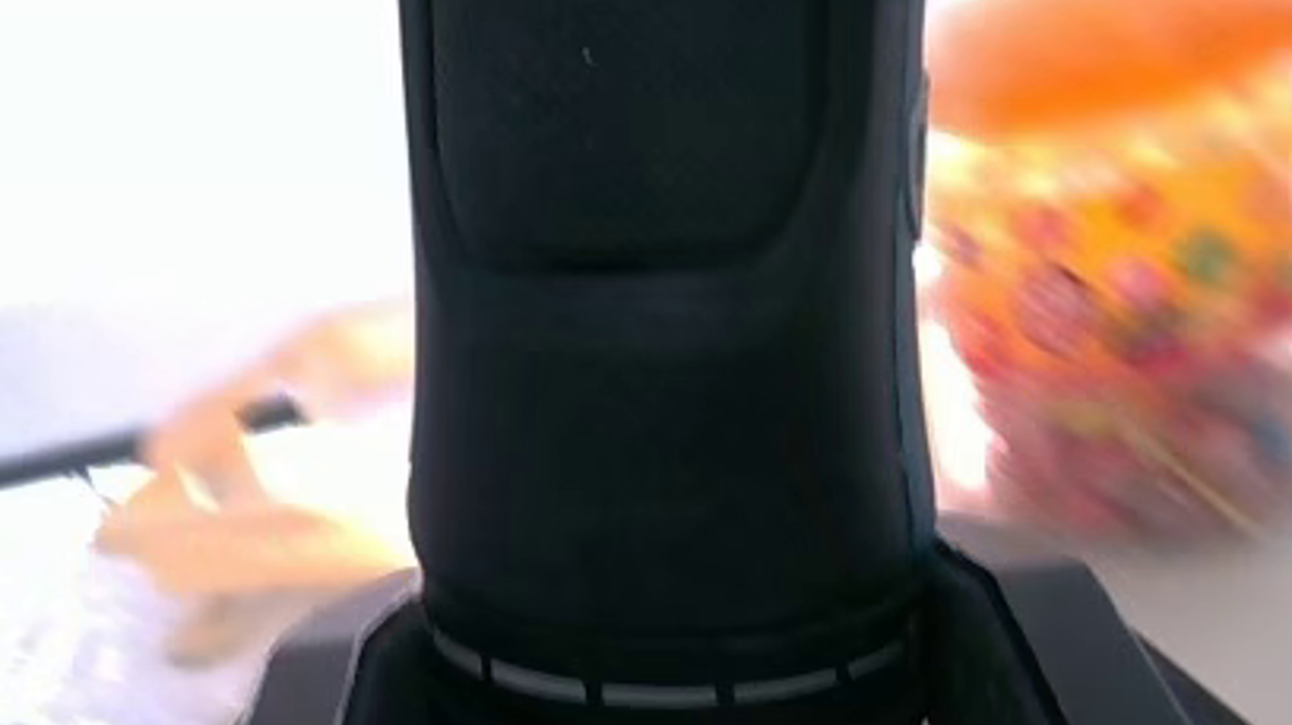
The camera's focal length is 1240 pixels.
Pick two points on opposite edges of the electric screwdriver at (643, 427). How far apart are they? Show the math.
Actual size: about 3.4 cm
Edge pixels: (416, 427), (919, 427)
Size in the image = 919 - 416 = 503 px
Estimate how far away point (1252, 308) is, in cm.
41.8
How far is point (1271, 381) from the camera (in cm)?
43.1
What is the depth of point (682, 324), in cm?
7.4
